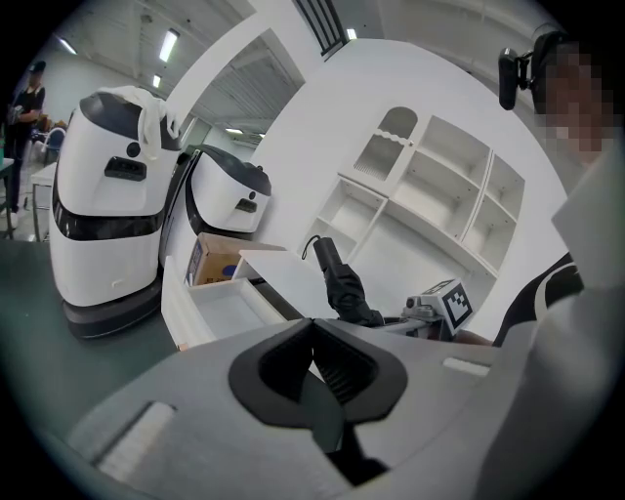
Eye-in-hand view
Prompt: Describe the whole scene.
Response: A fisheye view shows a bright indoor space with two rounded white-and-black machines on the left and an empty white shelf unit against a white wall. A cardboard box sits near a white drawer-like piece in the middle, and black jaws are in the foreground. A person is close by on the right, and another stands in the background on the left.

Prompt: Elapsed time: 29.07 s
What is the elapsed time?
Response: 29.07 s

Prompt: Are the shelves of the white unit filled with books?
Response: No, they look empty.

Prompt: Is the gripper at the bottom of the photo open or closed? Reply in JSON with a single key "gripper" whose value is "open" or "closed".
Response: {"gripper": "closed"}

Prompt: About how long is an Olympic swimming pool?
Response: 50 metres

Prompt: How far is the drawer seen at (229,303) from me, looking through this camera? Tell me briefly.
Response: Looks like 51.6 cm.

